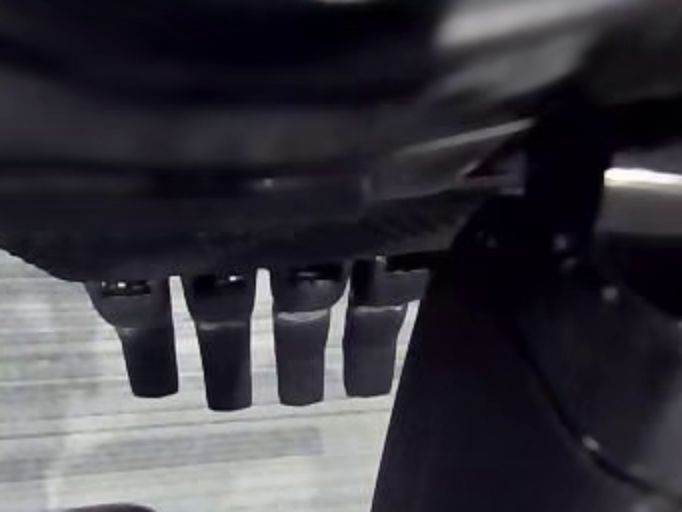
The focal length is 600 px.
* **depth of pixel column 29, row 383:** 55 cm.
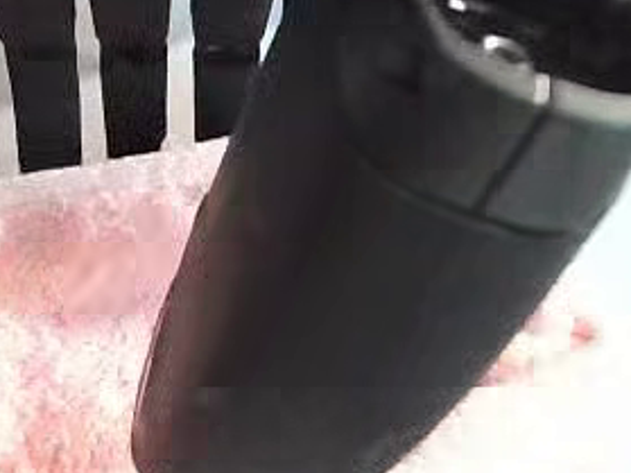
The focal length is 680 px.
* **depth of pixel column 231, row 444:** 8 cm.
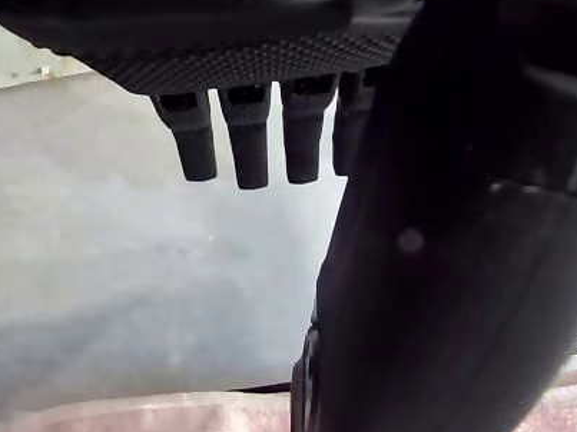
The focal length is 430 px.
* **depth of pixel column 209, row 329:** 25 cm.
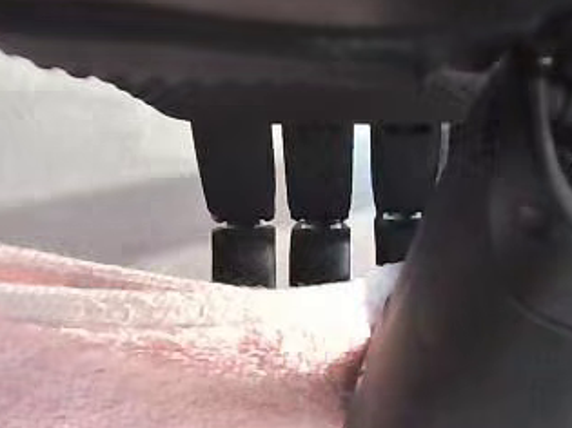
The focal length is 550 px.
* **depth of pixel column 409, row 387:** 7 cm.
